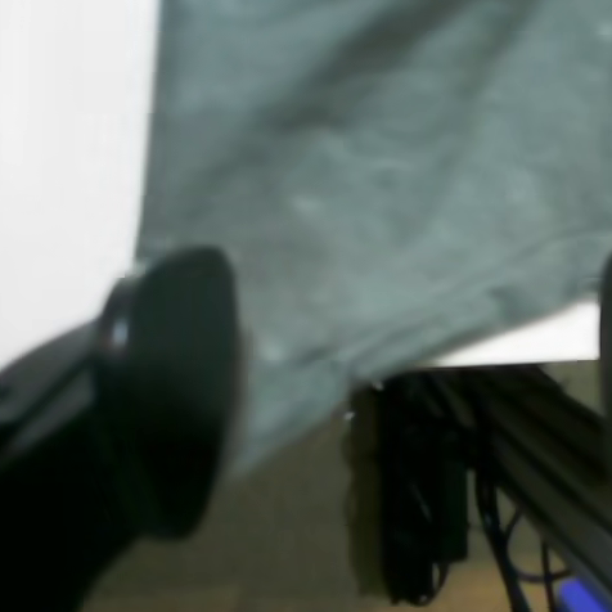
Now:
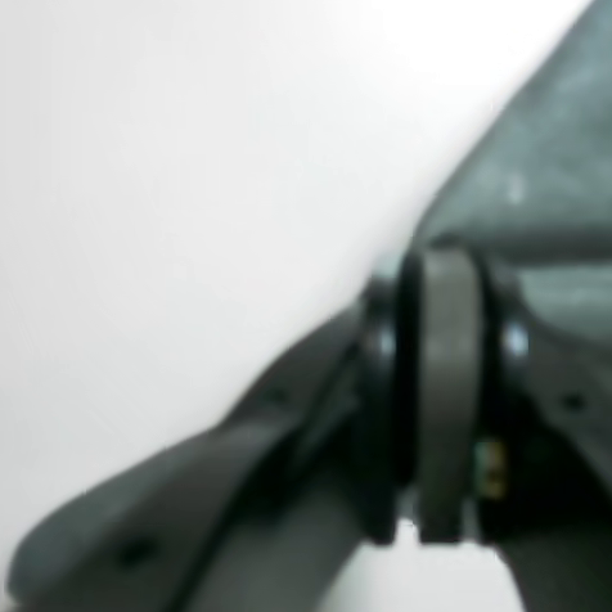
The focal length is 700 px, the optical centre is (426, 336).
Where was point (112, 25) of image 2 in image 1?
out of view
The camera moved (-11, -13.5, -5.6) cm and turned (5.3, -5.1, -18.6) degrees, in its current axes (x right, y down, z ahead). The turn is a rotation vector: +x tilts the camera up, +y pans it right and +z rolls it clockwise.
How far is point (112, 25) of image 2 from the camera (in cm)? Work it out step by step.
Same point in image 1: out of view, so can't triangulate
Estimated depth ≈ 15.1 cm
